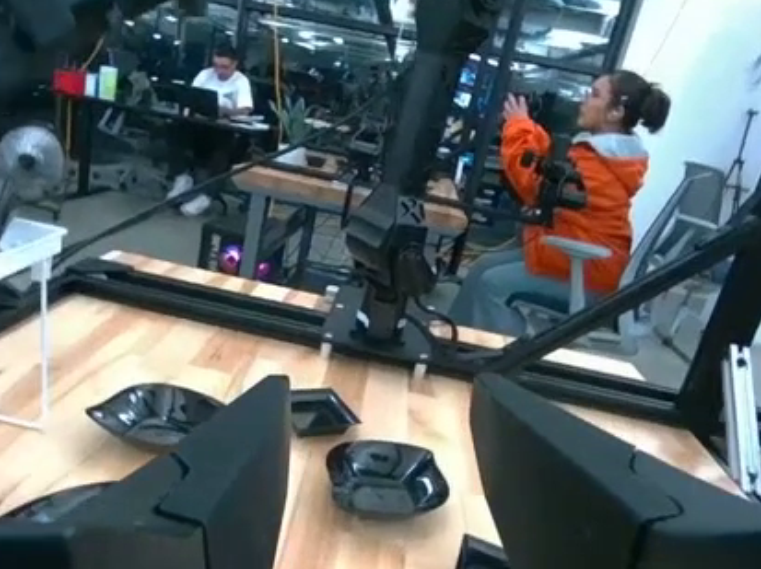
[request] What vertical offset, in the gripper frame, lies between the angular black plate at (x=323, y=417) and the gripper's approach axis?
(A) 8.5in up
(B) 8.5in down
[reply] B
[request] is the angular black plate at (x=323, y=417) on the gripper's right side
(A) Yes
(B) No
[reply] B
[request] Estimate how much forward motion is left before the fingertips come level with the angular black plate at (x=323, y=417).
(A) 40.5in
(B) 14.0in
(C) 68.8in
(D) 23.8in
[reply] B
